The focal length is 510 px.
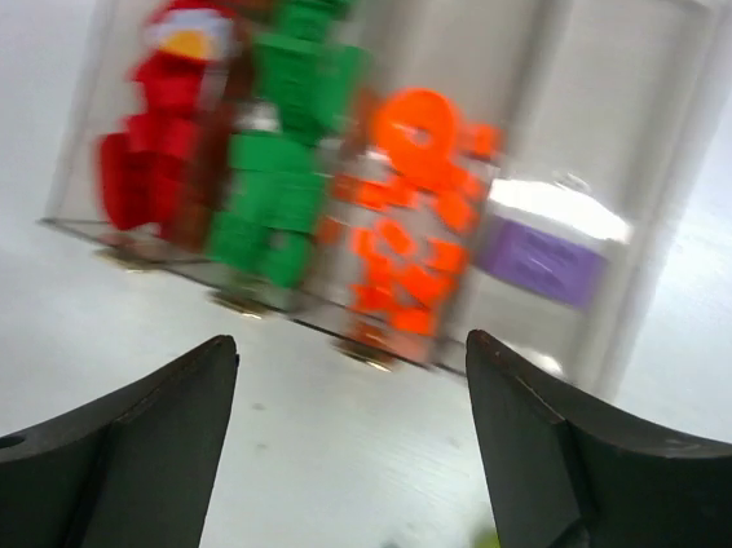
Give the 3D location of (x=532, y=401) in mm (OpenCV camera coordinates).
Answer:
(30, 23, 91)

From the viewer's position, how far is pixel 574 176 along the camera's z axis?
0.290 meters

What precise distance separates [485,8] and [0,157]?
35.8 cm

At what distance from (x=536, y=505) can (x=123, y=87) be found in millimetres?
371

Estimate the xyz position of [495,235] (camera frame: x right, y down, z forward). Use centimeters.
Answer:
(7.3, -2.1, 28.7)

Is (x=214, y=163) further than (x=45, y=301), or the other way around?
(x=45, y=301)

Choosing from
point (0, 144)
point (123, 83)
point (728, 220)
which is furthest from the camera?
point (0, 144)

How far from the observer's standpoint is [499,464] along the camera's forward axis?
11.2 centimetres

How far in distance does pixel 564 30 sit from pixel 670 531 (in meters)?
0.298

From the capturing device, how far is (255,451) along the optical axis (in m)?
0.341

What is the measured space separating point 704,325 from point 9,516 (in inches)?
12.46

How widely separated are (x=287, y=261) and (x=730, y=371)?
0.828ft

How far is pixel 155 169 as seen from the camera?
0.308 m

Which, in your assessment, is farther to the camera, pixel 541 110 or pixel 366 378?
pixel 366 378

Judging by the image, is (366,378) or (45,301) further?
(45,301)

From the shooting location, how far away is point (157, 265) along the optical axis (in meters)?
0.312

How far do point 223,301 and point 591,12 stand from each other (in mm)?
265

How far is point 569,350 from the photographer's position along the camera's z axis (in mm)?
294

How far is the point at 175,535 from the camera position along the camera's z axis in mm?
101

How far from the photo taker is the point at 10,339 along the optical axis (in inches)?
15.06

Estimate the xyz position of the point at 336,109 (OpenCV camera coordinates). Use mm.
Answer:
(-16, -91, 282)

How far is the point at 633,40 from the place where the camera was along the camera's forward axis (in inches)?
11.02

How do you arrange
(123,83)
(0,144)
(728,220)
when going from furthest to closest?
1. (0,144)
2. (123,83)
3. (728,220)
